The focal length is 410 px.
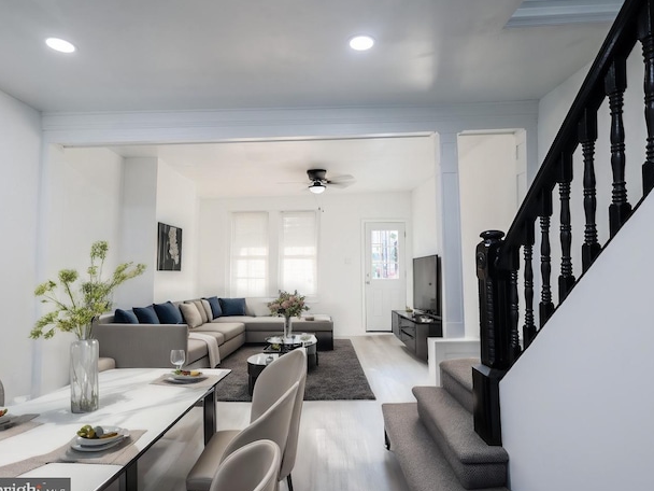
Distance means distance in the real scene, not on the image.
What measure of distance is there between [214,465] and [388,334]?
6.25 m

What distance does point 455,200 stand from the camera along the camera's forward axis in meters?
3.67

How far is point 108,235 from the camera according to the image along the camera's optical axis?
508cm

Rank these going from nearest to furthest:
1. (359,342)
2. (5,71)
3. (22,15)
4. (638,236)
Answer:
(638,236) → (22,15) → (5,71) → (359,342)

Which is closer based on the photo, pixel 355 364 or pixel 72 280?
pixel 72 280

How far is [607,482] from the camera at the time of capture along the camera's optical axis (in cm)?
123

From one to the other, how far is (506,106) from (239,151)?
3.04m

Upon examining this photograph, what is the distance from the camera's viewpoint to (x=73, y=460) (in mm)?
1314

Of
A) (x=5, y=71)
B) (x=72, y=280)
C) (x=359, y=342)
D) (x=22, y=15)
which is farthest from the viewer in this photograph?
(x=359, y=342)

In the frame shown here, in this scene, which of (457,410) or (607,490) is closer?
(607,490)

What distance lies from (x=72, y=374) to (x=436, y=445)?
1894mm

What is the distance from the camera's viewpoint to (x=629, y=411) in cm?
114

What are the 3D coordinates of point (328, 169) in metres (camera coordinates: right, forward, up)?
(0.02, 5.93, 1.11)

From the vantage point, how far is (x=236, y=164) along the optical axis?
5.64 metres

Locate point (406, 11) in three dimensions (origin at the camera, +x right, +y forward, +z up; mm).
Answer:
(457, 2342, 1351)

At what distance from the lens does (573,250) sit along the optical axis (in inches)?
122

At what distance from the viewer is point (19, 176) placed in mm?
3513

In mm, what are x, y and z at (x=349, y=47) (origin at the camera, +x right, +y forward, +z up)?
(148, 2713, 1318)

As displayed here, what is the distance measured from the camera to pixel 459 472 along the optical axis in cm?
184

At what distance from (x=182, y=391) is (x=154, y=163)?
4139 millimetres

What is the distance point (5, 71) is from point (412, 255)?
6428mm

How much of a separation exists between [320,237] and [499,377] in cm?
612
